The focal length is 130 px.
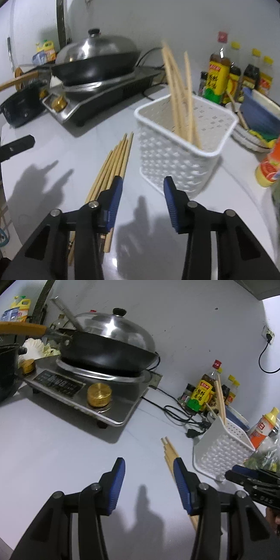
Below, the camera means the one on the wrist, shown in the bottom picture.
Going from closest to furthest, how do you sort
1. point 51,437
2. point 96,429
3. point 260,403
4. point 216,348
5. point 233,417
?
point 51,437 → point 96,429 → point 233,417 → point 216,348 → point 260,403

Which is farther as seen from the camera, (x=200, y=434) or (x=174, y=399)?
(x=174, y=399)

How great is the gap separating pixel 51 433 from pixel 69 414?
0.230ft

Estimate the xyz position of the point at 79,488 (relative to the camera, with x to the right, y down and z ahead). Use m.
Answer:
(-0.085, 0.093, 0.150)

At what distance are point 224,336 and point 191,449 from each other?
0.566 m

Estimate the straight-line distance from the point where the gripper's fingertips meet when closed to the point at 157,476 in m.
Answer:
0.109

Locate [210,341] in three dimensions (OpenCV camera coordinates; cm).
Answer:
(32.2, -37.7, 47.7)

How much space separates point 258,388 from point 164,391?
0.558m

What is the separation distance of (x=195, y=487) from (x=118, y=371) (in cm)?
28.1

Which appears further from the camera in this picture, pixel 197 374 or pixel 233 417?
pixel 197 374

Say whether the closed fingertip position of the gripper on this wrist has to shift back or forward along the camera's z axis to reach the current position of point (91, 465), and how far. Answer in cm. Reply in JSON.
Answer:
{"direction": "forward", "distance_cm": 6.1}

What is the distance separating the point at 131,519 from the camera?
0.140 meters

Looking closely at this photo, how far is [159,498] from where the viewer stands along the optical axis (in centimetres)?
18.0

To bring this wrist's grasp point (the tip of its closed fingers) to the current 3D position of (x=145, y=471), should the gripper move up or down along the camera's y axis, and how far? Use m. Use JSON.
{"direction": "down", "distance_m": 0.049}

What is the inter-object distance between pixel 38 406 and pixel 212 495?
13.64 inches

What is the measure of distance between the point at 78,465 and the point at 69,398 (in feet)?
0.368

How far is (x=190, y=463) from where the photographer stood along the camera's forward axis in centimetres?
27.7

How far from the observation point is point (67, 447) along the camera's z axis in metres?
0.197

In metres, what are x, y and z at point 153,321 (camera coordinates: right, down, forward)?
(0.056, -0.458, 0.487)

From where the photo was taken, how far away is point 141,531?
0.126 metres

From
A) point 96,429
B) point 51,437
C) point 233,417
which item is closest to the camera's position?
point 51,437

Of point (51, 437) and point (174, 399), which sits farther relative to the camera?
point (174, 399)

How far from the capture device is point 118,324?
0.794 ft

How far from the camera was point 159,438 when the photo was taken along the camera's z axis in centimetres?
31.7

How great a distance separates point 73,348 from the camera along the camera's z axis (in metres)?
0.219

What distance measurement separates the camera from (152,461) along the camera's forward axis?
243 millimetres

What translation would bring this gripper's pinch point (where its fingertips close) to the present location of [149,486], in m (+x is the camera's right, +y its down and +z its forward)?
(0.007, 0.066, 0.067)
